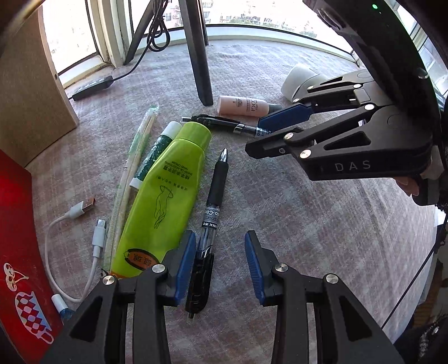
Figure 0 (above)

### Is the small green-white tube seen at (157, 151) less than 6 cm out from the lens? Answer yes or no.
no

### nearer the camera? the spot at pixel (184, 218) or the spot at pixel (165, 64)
spot at pixel (184, 218)

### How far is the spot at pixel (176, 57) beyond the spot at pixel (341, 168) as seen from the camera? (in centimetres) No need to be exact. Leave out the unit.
14

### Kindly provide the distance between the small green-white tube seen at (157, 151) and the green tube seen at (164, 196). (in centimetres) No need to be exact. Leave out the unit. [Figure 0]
4

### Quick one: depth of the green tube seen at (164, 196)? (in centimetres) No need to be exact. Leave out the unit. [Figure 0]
12

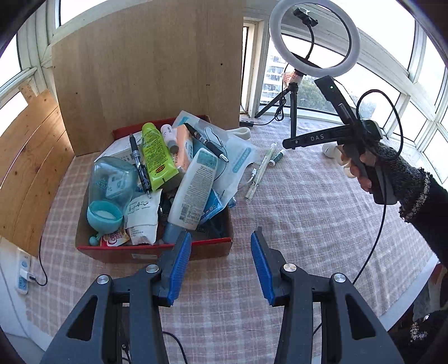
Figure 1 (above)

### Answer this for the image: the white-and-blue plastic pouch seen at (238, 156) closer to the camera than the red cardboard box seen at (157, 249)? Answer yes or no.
no

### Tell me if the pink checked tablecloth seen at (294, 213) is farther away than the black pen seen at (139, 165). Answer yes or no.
yes

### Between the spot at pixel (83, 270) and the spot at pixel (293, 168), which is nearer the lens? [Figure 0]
spot at pixel (83, 270)

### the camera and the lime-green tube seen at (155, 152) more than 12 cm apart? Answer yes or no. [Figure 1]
yes

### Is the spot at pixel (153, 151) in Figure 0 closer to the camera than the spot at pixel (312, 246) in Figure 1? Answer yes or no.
yes

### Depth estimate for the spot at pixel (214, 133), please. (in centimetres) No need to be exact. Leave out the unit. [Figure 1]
28

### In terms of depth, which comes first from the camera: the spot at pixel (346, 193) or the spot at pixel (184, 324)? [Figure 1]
spot at pixel (184, 324)

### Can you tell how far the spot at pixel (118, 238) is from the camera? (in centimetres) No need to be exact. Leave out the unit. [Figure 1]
24

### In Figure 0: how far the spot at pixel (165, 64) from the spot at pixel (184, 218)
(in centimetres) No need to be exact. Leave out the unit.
23

